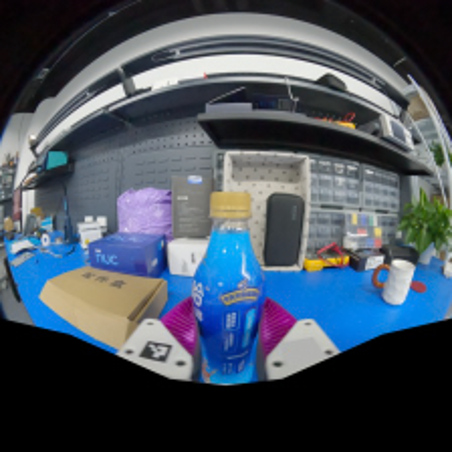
Input: the depth at the blue drink bottle at (229, 299)? Reply in plain English.
Output: It's roughly 0.099 m from the lens.
Input: Report the depth value at the blue table at (344, 299). Reply in plain English.
Output: Estimated at 0.310 m.
Input: The dark blue box at (128, 255) or the white container at (186, 257): which one is farther away from the camera? Reply in plain English.
Output: It's the white container.
Input: What's the depth of the cardboard box at (101, 301) in this frame? Reply in plain English.
Output: Roughly 0.194 m from the viewpoint.
